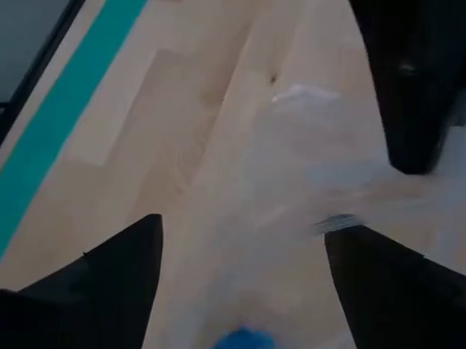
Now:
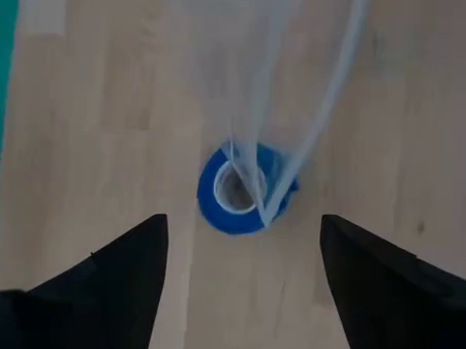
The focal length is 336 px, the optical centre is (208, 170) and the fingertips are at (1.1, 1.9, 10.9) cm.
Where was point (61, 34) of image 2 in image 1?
[100, 163]
